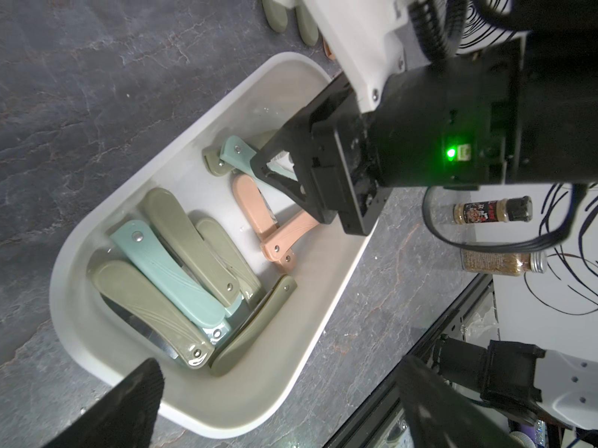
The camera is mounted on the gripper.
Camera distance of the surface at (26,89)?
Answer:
14.0 cm
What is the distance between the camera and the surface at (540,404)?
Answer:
32.0 cm
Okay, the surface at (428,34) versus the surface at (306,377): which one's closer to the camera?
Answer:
the surface at (428,34)
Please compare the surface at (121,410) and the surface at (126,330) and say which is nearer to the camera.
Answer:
the surface at (121,410)
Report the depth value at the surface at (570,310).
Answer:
56.1 cm
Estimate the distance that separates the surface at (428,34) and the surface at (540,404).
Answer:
41.3 cm
